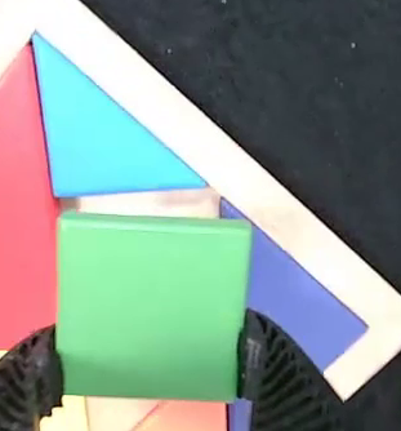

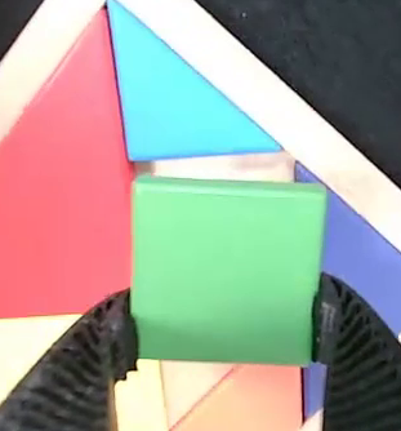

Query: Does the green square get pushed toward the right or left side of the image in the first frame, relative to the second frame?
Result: left
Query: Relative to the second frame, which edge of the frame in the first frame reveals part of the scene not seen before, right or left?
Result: right
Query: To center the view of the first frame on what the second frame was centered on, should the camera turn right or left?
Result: left
